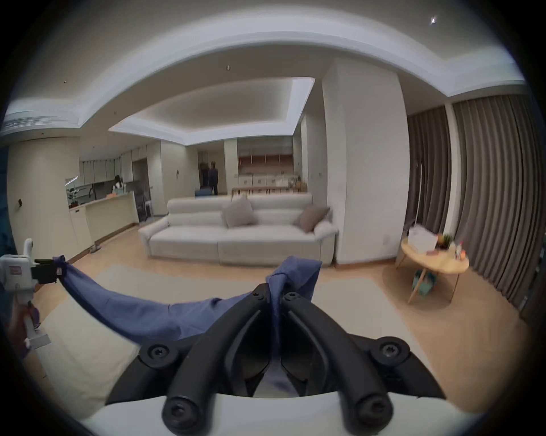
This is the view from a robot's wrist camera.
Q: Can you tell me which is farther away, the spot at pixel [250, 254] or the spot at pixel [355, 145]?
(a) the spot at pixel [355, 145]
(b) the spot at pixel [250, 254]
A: (b) the spot at pixel [250, 254]
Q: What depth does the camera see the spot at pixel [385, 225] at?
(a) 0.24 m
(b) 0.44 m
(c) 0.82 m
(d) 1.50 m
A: (d) 1.50 m
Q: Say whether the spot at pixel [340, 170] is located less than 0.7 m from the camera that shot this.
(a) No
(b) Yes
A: (a) No
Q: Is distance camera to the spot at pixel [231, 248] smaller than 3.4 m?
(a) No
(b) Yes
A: (b) Yes
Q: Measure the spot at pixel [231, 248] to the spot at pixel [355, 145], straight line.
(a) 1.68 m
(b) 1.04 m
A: (a) 1.68 m
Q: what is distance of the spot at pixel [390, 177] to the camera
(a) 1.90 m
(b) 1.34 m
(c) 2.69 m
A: (b) 1.34 m
